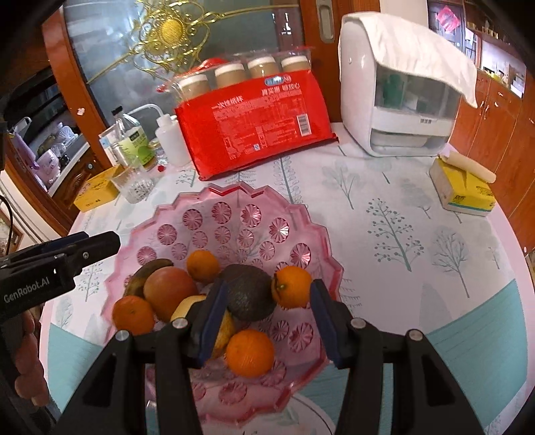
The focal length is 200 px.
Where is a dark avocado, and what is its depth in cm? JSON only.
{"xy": [251, 302], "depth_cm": 18.2}
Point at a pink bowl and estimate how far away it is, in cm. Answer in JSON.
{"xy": [242, 224], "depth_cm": 26.3}
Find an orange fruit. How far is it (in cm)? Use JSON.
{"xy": [249, 354], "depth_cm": 14.5}
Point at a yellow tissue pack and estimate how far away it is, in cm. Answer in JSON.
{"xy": [99, 191], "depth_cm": 39.1}
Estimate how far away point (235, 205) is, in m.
0.26
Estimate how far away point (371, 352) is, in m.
0.06
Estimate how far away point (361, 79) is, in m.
0.25
